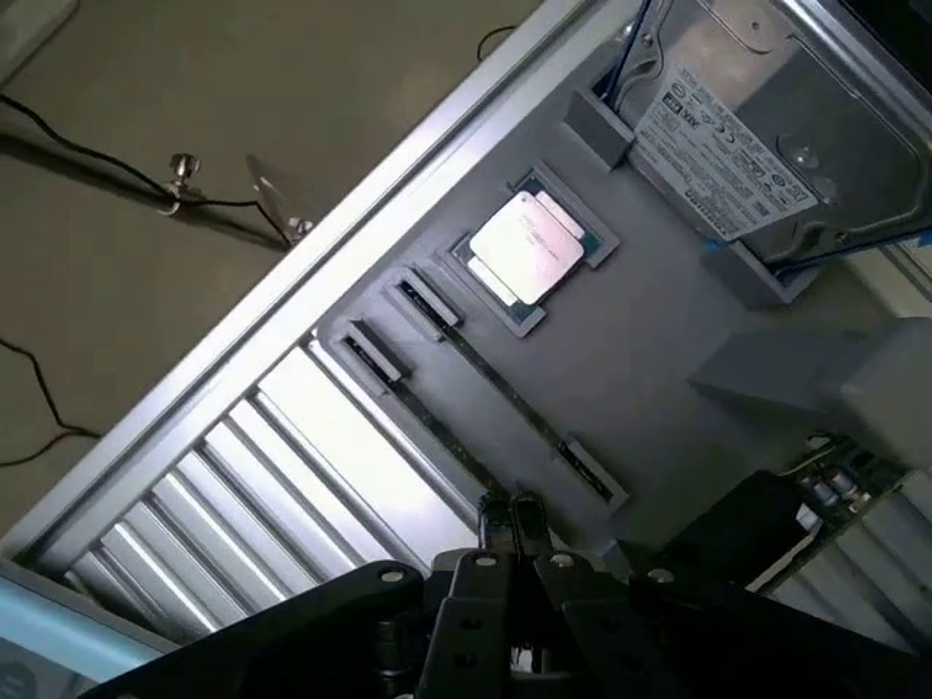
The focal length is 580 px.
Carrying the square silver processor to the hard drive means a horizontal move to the right in the frame.
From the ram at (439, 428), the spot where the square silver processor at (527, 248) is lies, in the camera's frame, 4.1 centimetres to the right, 8.3 centimetres up and 1.4 centimetres back.
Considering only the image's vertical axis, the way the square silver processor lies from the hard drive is down.
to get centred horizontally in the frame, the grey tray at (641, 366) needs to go left.
